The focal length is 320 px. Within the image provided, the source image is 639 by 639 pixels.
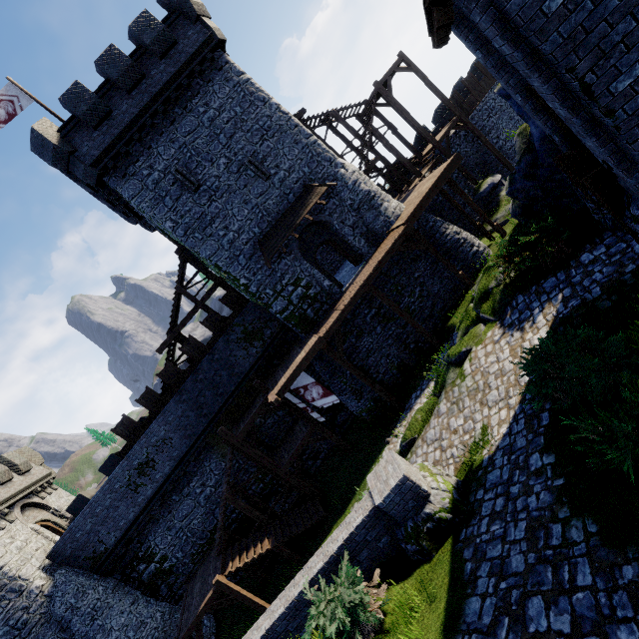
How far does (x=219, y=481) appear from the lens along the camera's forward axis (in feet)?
65.3

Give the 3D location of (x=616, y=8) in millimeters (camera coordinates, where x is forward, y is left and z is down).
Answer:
(4227, -3929, -4114)

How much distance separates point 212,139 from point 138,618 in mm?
25734

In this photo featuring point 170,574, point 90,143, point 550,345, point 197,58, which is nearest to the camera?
point 550,345

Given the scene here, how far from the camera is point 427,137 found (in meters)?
23.0

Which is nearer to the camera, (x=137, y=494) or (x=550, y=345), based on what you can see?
(x=550, y=345)

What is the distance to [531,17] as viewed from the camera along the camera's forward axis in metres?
4.50

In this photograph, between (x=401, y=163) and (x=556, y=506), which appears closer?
(x=556, y=506)

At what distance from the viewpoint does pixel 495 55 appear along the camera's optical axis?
7.97m

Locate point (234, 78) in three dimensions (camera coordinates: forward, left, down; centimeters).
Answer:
(1802, 481, -1360)

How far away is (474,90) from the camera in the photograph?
25.0 meters

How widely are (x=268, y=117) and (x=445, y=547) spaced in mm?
20979

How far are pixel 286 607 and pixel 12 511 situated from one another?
20.8 meters

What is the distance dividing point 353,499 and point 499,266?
12422mm

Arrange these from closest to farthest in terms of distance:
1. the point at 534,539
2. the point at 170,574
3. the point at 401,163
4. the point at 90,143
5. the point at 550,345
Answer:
the point at 534,539, the point at 550,345, the point at 90,143, the point at 170,574, the point at 401,163

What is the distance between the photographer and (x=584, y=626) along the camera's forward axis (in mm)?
3730

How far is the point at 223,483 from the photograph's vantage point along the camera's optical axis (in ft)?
60.6

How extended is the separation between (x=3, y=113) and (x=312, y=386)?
2162cm

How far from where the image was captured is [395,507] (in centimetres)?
729

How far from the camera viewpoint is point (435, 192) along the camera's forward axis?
17484 mm

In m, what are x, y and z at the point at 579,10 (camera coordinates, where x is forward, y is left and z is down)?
(4.33, -3.52, -4.19)

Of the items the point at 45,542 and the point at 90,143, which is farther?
the point at 45,542

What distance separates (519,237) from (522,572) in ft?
31.1
